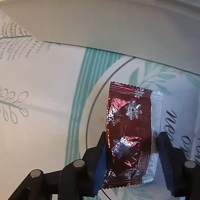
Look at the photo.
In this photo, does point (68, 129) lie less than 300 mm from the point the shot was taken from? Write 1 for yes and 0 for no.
1
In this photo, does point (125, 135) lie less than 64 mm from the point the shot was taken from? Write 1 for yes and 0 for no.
0
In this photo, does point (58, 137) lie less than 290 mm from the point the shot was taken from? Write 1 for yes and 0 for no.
1
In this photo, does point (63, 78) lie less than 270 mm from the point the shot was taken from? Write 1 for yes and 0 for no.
1
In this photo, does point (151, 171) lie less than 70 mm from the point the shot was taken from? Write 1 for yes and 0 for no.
0
